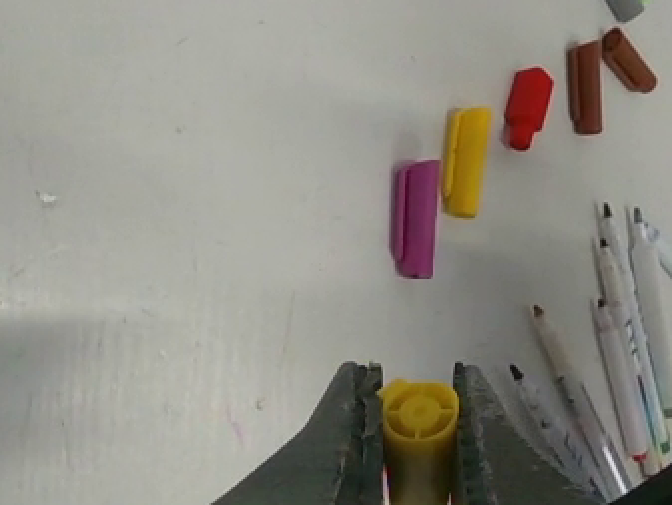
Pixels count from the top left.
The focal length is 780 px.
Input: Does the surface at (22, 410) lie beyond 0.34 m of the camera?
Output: no
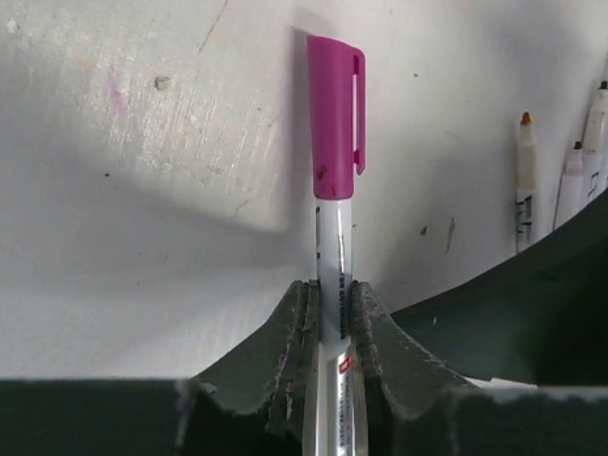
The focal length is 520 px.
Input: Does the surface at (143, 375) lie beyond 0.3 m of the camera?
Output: no
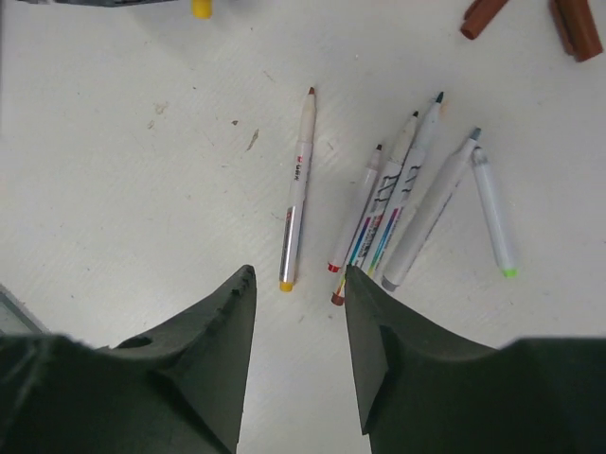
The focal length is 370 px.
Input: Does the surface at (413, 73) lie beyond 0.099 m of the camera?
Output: yes
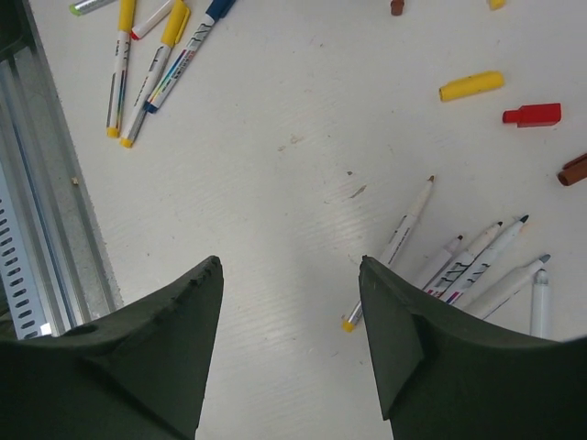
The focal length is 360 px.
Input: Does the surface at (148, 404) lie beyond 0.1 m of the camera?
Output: no
